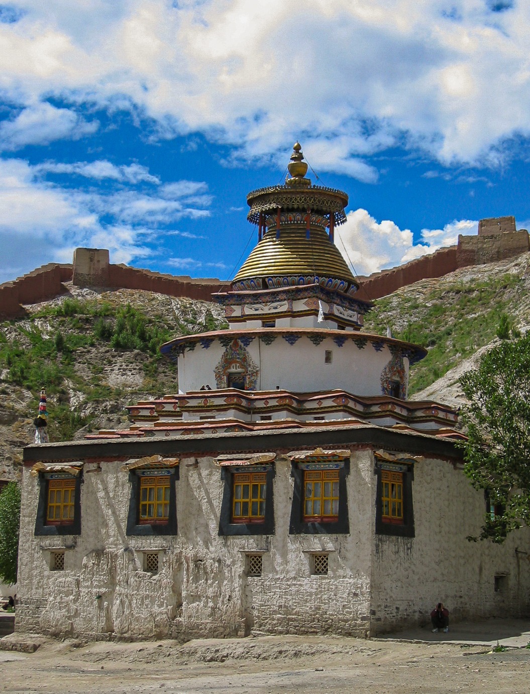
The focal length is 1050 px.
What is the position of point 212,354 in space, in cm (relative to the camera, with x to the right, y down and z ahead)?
(-159, 21, 3180)

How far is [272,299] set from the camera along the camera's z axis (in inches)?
1302

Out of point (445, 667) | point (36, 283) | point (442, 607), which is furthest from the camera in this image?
point (36, 283)

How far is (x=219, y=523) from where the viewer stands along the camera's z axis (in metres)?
26.8

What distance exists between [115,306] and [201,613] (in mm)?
50222

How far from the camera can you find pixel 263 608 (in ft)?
84.8

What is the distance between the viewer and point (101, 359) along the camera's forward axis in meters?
67.6

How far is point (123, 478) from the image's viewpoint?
1121 inches

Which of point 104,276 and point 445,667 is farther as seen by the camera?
point 104,276

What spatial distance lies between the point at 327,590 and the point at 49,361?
44.6 metres

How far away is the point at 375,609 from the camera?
81.2 feet

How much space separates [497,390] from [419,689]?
36.4 ft

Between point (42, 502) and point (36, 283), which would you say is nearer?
point (42, 502)

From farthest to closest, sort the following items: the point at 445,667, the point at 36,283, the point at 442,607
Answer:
the point at 36,283
the point at 442,607
the point at 445,667

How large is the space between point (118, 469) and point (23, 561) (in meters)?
3.92

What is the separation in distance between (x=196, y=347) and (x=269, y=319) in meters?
2.53

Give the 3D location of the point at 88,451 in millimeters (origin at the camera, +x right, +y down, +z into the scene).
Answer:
(-4897, 2902, 29062)

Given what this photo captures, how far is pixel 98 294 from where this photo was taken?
3063 inches

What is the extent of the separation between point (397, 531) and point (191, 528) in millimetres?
5403

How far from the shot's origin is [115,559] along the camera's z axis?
28.0 metres

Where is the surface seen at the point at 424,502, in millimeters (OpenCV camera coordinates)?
(4087, 3997, 26859)

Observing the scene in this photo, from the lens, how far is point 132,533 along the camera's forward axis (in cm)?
2791
